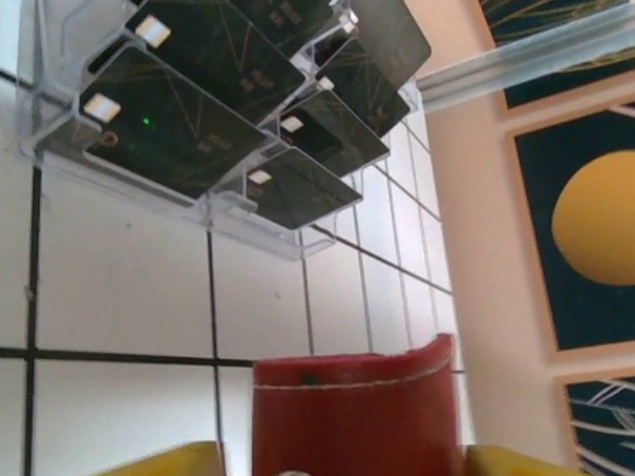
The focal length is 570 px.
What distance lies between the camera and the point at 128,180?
0.822 feet

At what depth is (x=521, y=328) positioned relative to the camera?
731 millimetres

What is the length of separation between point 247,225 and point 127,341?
0.377 ft

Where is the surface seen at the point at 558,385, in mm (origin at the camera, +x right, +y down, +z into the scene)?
(306, 187, 695)

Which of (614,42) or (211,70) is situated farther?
(614,42)

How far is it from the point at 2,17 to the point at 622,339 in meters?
0.71

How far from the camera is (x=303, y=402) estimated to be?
7.5 cm

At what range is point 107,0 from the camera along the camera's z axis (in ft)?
0.88

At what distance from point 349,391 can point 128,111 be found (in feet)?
0.58

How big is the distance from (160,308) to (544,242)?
622 mm

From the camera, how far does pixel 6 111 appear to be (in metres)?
0.21

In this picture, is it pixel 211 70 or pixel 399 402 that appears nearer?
pixel 399 402

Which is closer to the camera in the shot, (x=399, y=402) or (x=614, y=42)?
(x=399, y=402)

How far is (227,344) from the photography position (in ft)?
0.94

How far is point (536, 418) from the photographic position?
69.7 centimetres

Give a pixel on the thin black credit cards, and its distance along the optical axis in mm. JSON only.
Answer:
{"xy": [222, 49], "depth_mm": 231}

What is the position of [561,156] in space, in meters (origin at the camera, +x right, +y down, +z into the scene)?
(0.335, -0.112, 0.768)

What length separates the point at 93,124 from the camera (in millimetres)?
209
